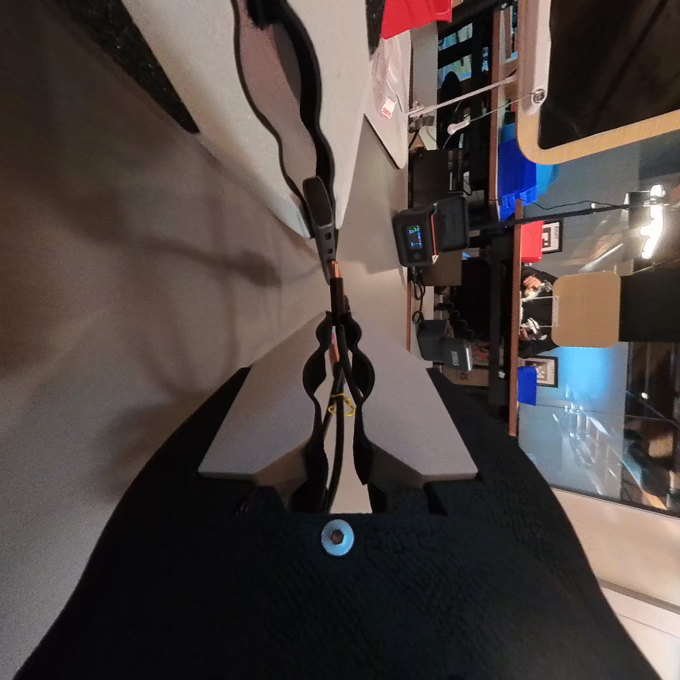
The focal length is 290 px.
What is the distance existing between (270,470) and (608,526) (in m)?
4.607

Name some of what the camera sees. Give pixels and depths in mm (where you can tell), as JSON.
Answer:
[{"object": "yellow tie", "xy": [352, 407]}, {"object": "hub", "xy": [321, 206], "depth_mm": 115}, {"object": "black usb-c cable", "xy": [336, 294]}, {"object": "lit screen", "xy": [415, 235], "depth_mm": 396}]

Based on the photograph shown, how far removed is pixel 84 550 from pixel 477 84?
2.240m

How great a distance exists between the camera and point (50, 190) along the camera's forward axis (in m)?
0.108

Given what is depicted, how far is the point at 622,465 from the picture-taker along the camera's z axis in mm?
3001

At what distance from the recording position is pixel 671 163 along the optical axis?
270.7cm

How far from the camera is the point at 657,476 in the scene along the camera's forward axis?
2868 mm

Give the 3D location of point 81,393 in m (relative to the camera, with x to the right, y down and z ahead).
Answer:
(-0.107, 0.022, 0.118)

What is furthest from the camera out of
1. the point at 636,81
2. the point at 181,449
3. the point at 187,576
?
the point at 636,81

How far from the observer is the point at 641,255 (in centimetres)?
129.9

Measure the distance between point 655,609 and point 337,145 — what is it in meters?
5.018

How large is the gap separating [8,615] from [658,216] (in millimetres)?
1851

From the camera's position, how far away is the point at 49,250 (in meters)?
0.108

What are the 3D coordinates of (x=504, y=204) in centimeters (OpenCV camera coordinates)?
(94.5, -78.0, 163.9)

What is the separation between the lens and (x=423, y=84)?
50.5cm

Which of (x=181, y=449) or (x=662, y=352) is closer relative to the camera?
(x=181, y=449)

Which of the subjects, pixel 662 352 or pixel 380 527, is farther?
pixel 662 352

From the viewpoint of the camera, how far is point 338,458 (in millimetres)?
180
